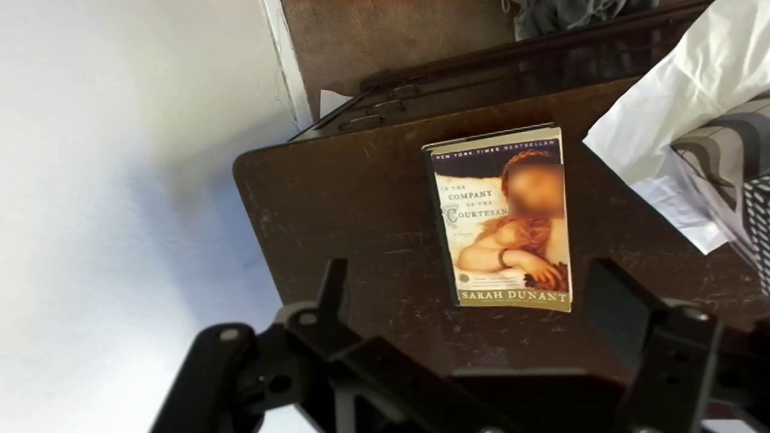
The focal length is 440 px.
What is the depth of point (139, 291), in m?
0.739
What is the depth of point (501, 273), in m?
0.538
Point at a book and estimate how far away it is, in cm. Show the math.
Position in the image: (495, 178)
Edges: (437, 228), (566, 217)
Size in the image = sqrt((566 - 437)**2 + (228 - 217)**2) = 129 px
Physical size ~ 15.0 cm
Depth = focal length * physical size / size in the image = 440 * 15.0 / 129 = 51.2 cm
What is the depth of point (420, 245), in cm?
58.8
